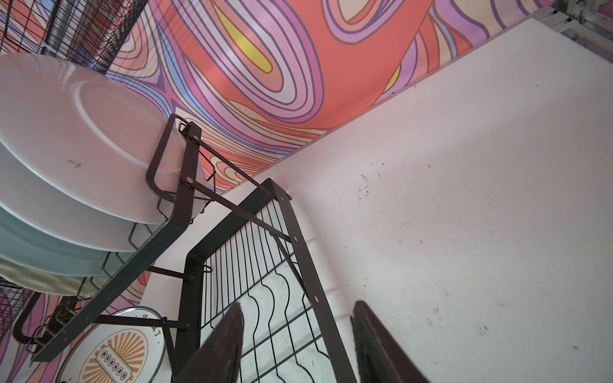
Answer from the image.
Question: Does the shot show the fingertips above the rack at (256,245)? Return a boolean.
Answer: false

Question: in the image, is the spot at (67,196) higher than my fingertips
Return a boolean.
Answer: true

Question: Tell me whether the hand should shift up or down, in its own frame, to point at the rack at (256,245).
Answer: down

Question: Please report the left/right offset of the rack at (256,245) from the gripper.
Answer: left by 7.4 cm

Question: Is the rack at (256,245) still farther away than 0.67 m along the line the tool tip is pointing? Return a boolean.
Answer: false

